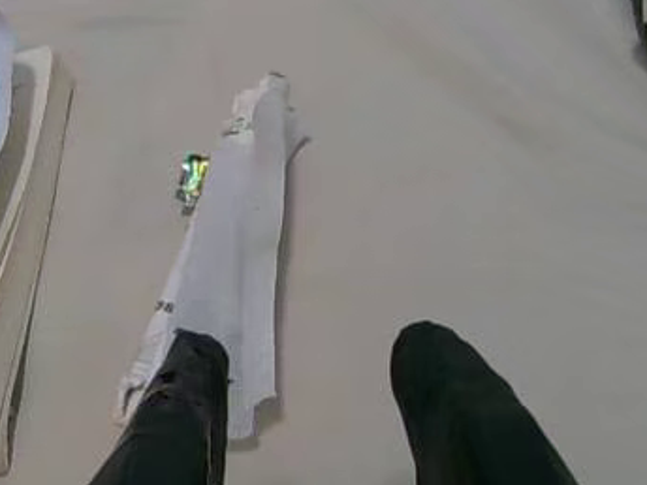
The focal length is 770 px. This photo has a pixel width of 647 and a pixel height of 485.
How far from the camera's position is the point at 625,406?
136mm

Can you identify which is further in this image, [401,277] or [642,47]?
[642,47]

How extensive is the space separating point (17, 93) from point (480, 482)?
0.180m

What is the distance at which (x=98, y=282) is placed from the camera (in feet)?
0.572

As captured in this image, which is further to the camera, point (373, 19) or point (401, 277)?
point (373, 19)

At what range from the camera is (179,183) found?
18.6cm

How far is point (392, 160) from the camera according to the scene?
0.185 metres

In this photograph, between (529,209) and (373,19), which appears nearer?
(529,209)

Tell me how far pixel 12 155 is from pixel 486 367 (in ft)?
0.482

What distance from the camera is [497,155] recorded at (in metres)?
0.178

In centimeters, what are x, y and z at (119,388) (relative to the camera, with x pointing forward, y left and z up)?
(15.7, 4.2, -3.1)

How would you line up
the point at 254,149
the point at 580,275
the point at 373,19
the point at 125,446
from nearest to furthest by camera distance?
the point at 125,446 → the point at 580,275 → the point at 254,149 → the point at 373,19

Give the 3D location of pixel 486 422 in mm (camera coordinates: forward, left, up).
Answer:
(78, -16, -18)

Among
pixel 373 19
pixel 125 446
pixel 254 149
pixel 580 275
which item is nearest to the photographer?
pixel 125 446

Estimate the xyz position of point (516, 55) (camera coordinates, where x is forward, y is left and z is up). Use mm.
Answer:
(196, -47, 46)

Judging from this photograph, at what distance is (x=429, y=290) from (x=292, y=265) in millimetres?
31

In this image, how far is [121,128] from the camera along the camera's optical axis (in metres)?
0.206

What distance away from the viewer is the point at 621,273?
0.154 m

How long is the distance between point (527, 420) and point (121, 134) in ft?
0.503

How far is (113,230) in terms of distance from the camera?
184 mm

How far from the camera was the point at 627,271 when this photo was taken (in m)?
0.154

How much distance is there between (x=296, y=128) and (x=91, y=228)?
2.26 inches

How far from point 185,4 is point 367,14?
0.191ft
